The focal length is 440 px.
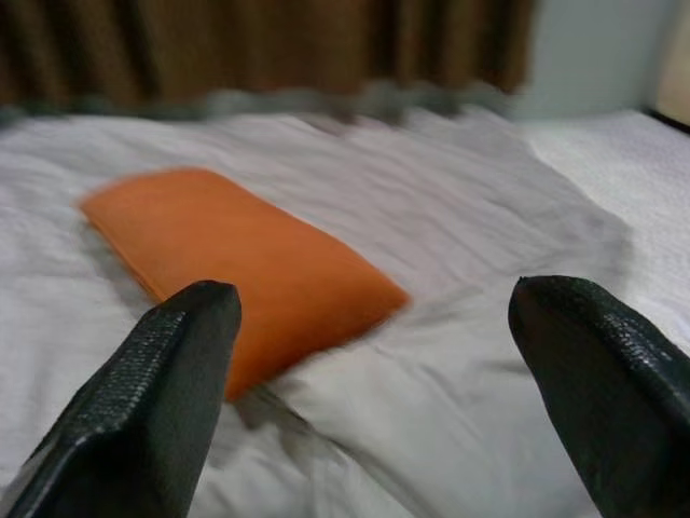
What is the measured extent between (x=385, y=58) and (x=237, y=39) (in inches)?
13.57

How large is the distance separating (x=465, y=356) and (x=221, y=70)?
36.74 inches

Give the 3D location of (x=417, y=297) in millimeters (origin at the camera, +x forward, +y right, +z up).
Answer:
(565, 93, -49)

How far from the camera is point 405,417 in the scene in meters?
0.362

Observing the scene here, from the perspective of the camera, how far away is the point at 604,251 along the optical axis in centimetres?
57.6

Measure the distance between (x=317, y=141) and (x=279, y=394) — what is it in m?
0.703

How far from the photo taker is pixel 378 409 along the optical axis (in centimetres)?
36.4

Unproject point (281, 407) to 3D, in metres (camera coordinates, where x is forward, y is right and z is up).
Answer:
(0.429, -0.062, -0.145)

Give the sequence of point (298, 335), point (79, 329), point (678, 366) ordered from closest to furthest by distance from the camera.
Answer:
point (678, 366) < point (298, 335) < point (79, 329)

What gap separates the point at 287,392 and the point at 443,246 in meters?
0.363

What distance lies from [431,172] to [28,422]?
0.734m

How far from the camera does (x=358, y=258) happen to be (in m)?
0.495

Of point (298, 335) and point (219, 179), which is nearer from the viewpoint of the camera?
point (298, 335)

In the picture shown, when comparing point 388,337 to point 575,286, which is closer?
point 575,286

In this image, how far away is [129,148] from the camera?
3.060ft

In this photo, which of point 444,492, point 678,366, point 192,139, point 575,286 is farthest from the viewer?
point 192,139

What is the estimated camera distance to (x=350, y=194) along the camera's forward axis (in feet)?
2.637

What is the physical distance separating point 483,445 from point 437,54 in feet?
2.981

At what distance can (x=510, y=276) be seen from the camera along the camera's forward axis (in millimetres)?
579

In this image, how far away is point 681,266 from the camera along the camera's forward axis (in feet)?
2.070

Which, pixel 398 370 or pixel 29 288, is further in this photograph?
pixel 29 288

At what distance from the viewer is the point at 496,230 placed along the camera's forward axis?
69.2 centimetres

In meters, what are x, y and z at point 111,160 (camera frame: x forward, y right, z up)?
(0.892, -0.480, 0.204)
